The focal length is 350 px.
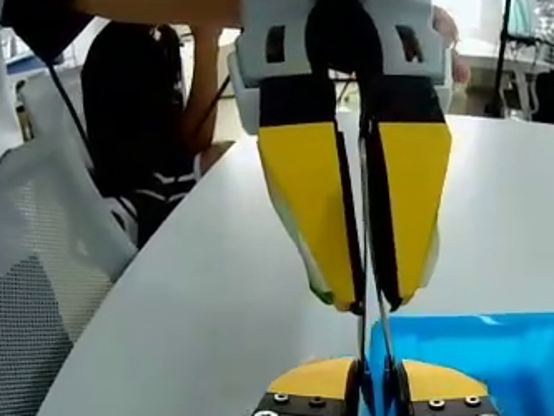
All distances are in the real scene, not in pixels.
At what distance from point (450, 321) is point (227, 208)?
11.66 inches

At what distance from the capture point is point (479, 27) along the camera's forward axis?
303.5 centimetres

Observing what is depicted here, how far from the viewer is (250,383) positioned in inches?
8.45

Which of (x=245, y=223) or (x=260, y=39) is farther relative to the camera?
(x=245, y=223)

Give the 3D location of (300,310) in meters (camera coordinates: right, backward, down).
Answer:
(0.016, -0.267, 0.079)

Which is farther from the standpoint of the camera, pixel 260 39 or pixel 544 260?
pixel 544 260

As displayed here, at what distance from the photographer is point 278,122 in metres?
0.094

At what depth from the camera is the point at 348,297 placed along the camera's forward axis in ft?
0.241

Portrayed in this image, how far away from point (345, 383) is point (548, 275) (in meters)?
0.265

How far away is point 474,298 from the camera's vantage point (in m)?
0.241

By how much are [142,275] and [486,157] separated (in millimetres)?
490

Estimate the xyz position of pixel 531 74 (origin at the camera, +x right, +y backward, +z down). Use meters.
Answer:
(1.543, -1.668, -0.874)

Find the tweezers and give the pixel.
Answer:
(388, 325)

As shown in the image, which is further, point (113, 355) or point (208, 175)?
point (208, 175)

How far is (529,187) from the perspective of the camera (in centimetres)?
36.9

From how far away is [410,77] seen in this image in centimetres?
10.0

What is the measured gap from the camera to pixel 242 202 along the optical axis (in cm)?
42.6

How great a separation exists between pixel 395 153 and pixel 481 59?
213.8cm
